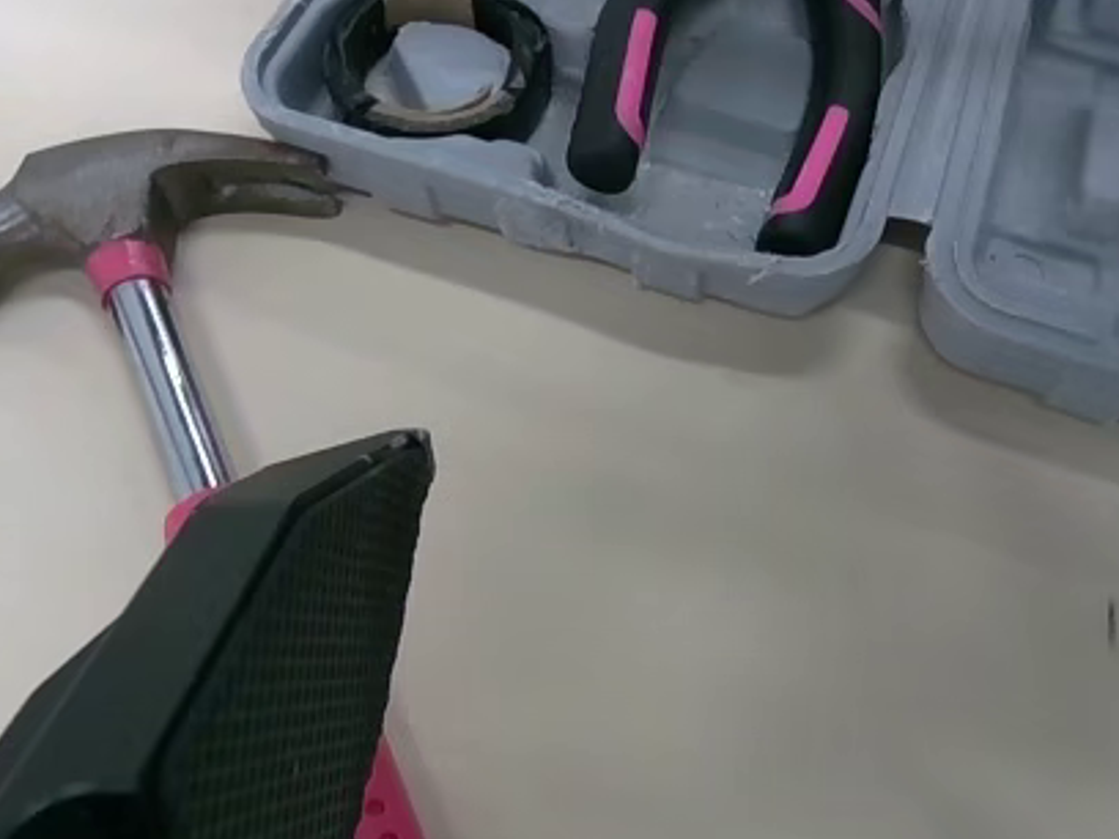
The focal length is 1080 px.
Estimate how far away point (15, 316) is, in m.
0.187
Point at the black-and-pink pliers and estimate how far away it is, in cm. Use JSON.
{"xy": [670, 6], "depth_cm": 21.0}
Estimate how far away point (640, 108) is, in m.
0.193
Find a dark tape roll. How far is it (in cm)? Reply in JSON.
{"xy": [355, 61], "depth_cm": 20.6}
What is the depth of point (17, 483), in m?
0.172
